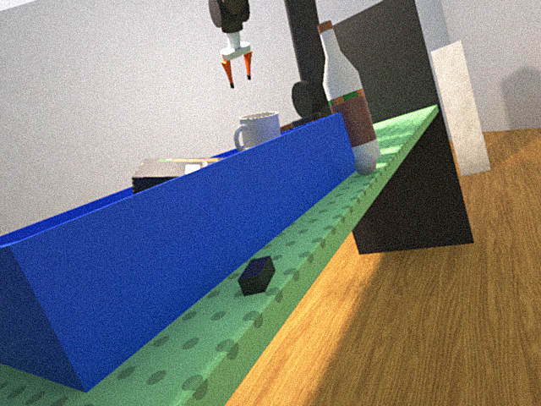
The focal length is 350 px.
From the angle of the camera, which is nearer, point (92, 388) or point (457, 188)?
point (92, 388)

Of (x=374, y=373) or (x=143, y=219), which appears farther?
(x=374, y=373)

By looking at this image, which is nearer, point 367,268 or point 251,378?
point 251,378

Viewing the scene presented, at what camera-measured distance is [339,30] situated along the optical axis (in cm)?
156.2

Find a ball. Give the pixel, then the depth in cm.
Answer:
[365,164], 61.7 cm

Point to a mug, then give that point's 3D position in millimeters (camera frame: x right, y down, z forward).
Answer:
[257,129], at (-25, -140, 681)

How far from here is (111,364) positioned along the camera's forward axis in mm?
277

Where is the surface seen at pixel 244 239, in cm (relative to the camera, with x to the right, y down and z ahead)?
(-3.1, 4.4, 42.1)

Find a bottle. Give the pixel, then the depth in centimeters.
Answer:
[347, 95], 73.1 centimeters

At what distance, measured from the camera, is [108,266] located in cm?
28.7

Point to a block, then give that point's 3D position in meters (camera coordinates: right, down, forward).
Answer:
(256, 276), at (-0.012, 0.065, 0.317)

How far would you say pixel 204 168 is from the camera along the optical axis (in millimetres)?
389

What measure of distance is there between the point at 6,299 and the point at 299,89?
2.759 feet

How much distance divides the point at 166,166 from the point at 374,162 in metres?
0.36

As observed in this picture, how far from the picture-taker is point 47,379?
301 mm

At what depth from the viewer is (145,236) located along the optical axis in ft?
1.04

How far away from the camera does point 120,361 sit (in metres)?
0.28

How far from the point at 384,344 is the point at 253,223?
93.5cm

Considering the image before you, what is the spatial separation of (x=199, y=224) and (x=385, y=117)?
1.42 m

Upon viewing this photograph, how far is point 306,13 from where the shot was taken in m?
0.89

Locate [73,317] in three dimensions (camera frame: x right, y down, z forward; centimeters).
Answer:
(-14.5, 8.4, 26.1)
